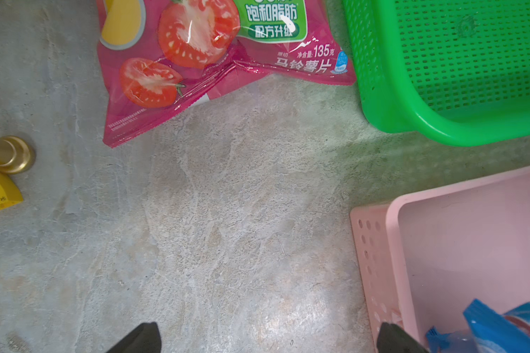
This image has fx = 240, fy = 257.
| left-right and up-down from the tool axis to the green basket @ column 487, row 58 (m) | 0.269 to the right, 0.098 up |
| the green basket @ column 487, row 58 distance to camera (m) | 0.293 |
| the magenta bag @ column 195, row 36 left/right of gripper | left |
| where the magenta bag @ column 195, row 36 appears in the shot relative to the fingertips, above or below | above |
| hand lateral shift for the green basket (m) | 0.269 to the right |
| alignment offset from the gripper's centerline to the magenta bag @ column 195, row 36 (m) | 0.048 to the left, 0.105 up |
